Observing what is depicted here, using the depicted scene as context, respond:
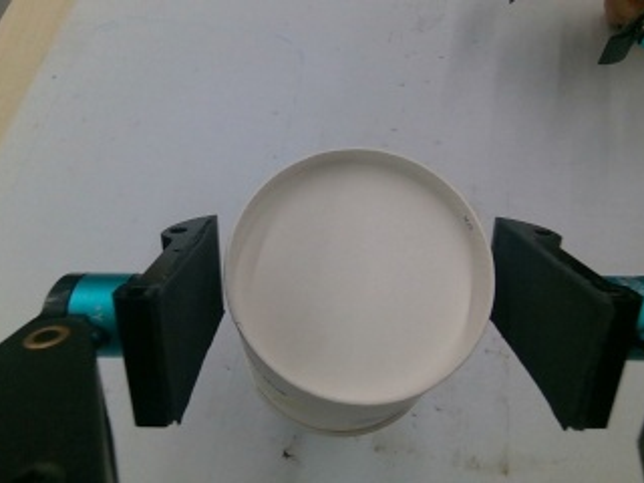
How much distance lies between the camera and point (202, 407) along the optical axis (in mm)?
246

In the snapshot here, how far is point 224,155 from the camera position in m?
0.313

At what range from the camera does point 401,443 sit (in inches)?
9.46

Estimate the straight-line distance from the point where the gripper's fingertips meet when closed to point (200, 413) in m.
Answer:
0.178

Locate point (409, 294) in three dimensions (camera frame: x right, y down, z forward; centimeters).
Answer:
(1.6, 1.0, 7.9)

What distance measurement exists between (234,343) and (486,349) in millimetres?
150

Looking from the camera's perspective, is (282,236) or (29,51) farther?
(29,51)

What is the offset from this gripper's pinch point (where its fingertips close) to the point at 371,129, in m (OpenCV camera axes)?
(0.027, -0.088, 0.208)

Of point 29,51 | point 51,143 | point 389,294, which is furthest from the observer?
point 29,51

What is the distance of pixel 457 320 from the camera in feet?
0.255

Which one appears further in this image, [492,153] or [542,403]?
[492,153]

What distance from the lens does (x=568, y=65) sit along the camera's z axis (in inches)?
13.49

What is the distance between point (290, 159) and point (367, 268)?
0.790 feet

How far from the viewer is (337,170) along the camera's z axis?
87 millimetres

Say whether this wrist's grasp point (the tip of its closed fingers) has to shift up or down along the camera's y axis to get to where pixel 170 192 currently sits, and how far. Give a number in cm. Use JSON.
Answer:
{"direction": "up", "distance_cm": 4.0}

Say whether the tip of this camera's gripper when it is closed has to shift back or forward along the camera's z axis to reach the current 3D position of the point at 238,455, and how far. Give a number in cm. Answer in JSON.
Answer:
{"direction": "forward", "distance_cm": 12.4}

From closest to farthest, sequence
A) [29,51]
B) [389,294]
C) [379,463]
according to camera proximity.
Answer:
[389,294] < [379,463] < [29,51]

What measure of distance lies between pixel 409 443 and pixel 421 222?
196 millimetres

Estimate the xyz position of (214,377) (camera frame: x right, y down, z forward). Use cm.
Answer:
(-6.3, 7.9, 25.3)

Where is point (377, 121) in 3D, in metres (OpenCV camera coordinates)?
(0.041, -0.089, 0.323)

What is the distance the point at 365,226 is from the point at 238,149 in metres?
0.250

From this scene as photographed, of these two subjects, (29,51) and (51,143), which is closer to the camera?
(51,143)

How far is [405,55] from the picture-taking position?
0.343 metres

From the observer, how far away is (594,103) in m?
0.330

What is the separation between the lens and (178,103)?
0.330 meters

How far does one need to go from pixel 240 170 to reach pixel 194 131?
50mm

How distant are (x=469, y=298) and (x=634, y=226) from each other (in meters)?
0.281
